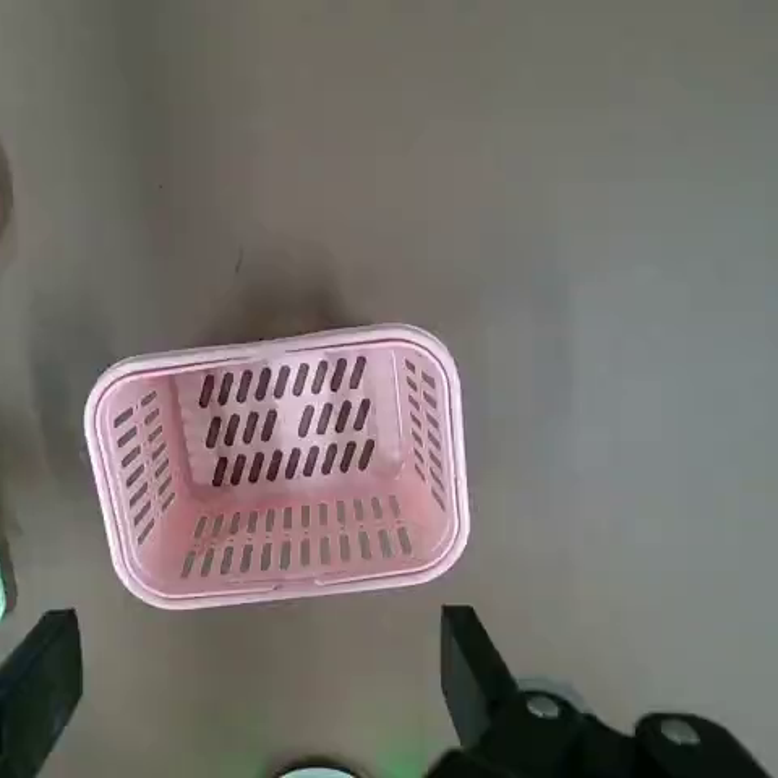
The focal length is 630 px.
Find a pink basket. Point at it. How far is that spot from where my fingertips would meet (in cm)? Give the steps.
Where the fingertips would meet: pixel (265, 611), depth ≈ 15.6 cm
Pink basket: pixel (289, 469), depth ≈ 62.5 cm
Ahead = object depth - fingertip depth = 62.5 - 15.6 = 46.9 cm
Right of the fingertips ≈ -0.2 cm
Down from the fingertips ≈ 2.2 cm
Total distance = √(ahead² + right² + down²) = √(46.9² + (-0.2)² + 2.2²) = 47.0 cm
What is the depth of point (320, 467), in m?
0.624
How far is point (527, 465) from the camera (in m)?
0.615
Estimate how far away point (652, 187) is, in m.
0.555
